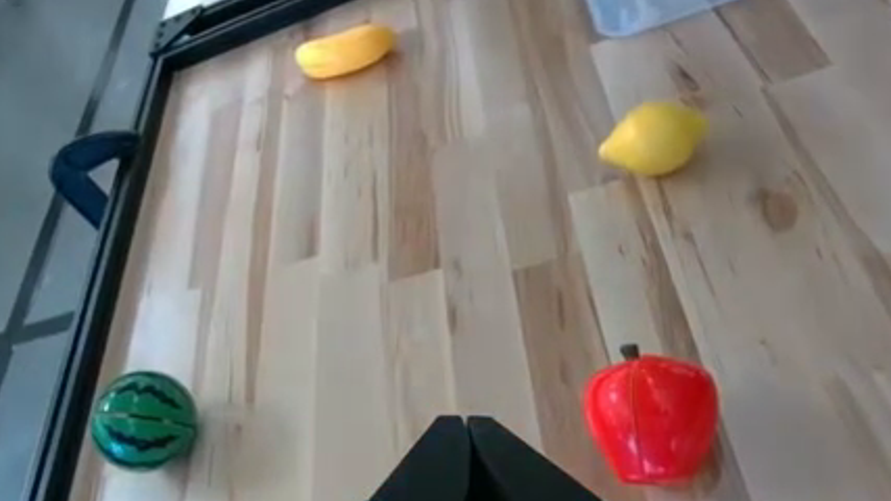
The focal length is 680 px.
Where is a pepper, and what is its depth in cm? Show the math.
Location: (652, 397)
Opposite edges: (585, 402), (711, 438)
Span in pixels = √((711 - 585)² + (438 - 402)²) = 131 px
Real span ≈ 5.6 cm
Distance = focal length × real span / span in pixels = 680 × 5.6 / 131 = 29.1 cm
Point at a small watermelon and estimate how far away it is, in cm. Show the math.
Location: (142, 424)
Opposite edges: (92, 420), (197, 420)
Span in pixels = 197 - 92 = 105 px
Real span ≈ 6.0 cm
Distance = focal length × real span / span in pixels = 680 × 6.0 / 105 = 38.9 cm
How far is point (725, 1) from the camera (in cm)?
48.2
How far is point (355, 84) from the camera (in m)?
0.593
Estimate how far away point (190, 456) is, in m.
0.434
